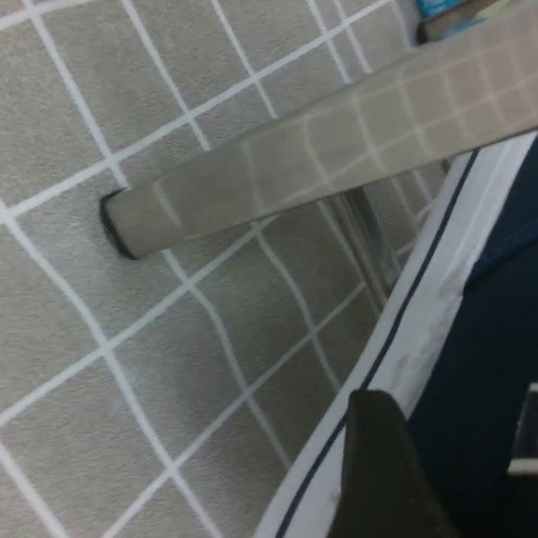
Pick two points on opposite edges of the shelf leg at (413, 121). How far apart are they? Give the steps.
True size ≈ 1.9 cm
Edges: (395, 63), (427, 163)
Apparent size = sqrt((427 - 395)^2 + (163 - 63)^2) = 105 px
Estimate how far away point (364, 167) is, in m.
0.135
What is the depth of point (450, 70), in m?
0.117
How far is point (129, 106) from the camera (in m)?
0.223
